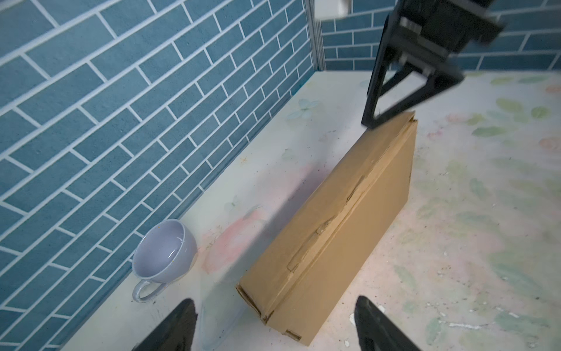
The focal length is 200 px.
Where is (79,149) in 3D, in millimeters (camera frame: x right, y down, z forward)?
(-371, -77, 376)

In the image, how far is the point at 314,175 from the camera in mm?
470

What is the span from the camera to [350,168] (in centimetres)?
22.9

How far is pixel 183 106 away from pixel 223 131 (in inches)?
5.29

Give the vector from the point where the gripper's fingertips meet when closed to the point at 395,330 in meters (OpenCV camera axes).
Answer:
(0.045, -0.004, -0.023)

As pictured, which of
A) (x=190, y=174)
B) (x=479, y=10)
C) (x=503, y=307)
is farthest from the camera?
(x=190, y=174)

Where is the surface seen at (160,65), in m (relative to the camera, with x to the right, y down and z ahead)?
(-0.244, -0.256, 0.425)

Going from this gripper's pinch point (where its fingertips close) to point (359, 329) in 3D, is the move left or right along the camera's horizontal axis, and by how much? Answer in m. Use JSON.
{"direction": "right", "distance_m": 0.038}

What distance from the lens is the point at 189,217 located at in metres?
0.531

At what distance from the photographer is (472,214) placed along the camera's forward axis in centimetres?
31.5

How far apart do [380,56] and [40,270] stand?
2.131 ft

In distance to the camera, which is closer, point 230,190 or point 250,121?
point 230,190

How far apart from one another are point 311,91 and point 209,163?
1.393ft

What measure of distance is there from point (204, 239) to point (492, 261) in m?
0.512

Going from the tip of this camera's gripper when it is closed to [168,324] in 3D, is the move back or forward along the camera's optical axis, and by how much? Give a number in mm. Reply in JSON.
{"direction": "back", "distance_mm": 19}

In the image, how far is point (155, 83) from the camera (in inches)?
16.90

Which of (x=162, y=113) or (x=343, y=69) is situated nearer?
(x=162, y=113)

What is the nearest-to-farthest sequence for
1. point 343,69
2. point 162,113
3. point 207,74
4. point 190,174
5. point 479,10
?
point 479,10
point 162,113
point 207,74
point 190,174
point 343,69

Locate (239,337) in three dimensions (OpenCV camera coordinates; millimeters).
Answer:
(-56, 225, 327)

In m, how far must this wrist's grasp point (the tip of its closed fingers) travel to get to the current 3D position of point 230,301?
0.316

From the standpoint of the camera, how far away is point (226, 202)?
0.516 m

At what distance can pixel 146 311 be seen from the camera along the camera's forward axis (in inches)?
16.23

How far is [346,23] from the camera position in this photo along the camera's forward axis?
65.4 centimetres

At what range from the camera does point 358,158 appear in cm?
23.3

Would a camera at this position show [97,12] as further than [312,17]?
No

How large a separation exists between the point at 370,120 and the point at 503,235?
0.917 feet

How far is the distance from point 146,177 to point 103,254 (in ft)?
0.637
